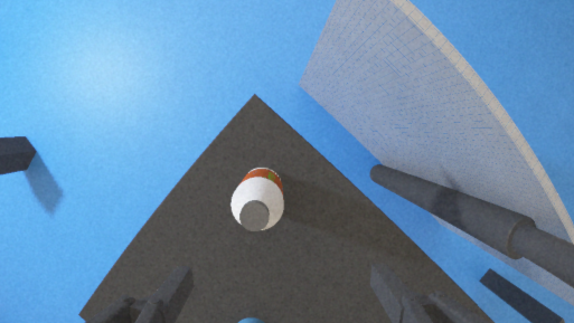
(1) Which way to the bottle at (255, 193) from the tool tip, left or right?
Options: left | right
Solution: left
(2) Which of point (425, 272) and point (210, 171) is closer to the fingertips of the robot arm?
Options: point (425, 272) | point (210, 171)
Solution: point (210, 171)
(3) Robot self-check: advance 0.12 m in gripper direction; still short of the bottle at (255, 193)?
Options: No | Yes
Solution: Yes
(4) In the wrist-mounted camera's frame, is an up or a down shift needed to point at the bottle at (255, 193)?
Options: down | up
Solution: up
